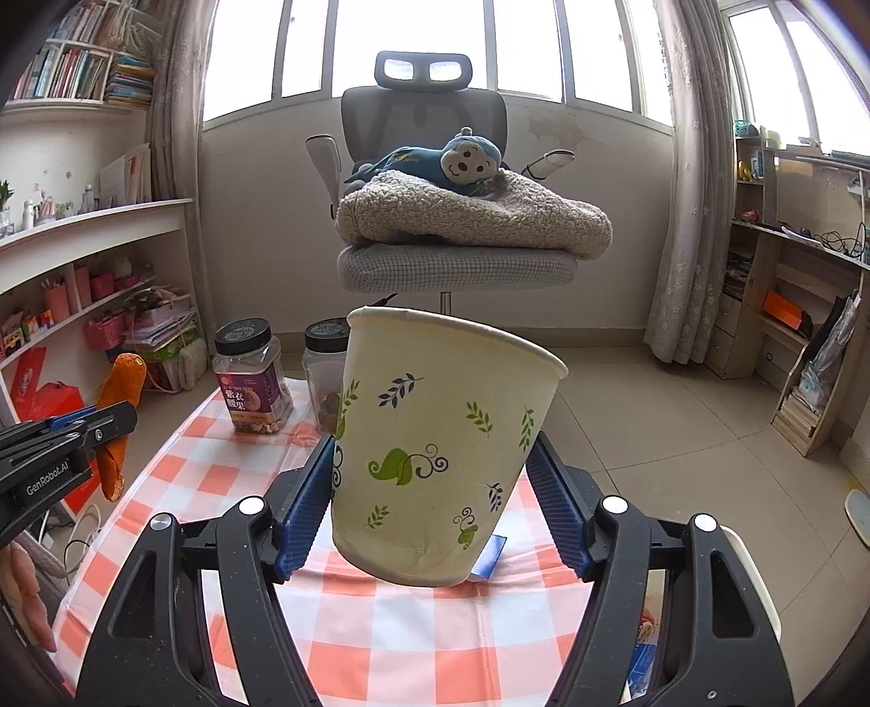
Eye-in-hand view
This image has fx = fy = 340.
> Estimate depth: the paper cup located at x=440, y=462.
8.5 cm
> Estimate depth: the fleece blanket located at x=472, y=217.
53.0 cm
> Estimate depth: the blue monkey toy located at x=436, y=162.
58.1 cm
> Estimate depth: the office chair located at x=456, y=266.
53.1 cm
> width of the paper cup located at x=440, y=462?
5.8 cm
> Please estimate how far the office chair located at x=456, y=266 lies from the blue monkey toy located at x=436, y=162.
24.0 cm
